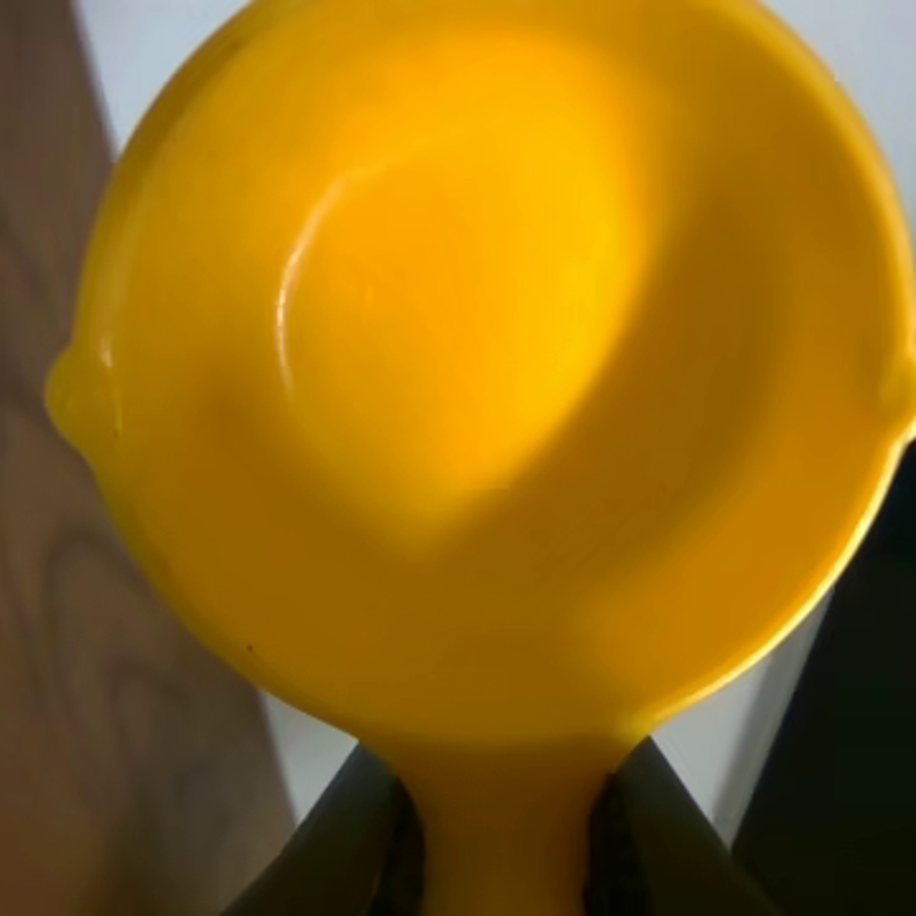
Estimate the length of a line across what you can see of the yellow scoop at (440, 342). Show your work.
Real span: about 7.5 cm
Edges: (148, 118), (798, 617)
Span in pixels = sqrt((798 - 148)^2 + (617 - 118)^2) = 819 px
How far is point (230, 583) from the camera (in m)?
0.077
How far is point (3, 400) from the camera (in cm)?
35.7
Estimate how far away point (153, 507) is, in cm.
7.4
